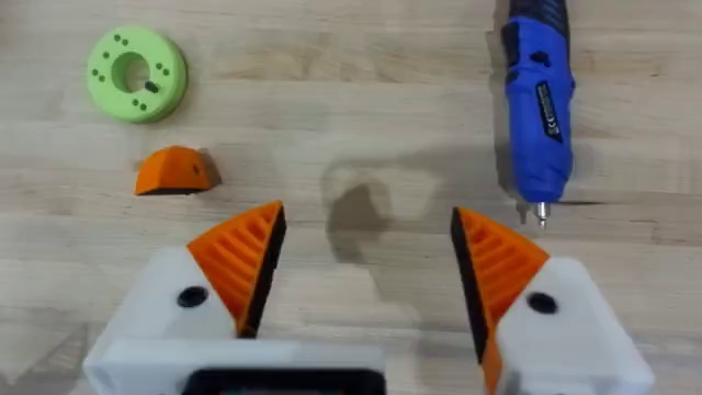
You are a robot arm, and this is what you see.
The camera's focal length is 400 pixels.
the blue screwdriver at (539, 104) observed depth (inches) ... 12.7
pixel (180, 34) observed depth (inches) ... 15.3
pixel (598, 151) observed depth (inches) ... 14.1
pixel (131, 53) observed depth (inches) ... 14.6
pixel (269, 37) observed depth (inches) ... 15.0
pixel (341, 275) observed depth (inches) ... 14.8
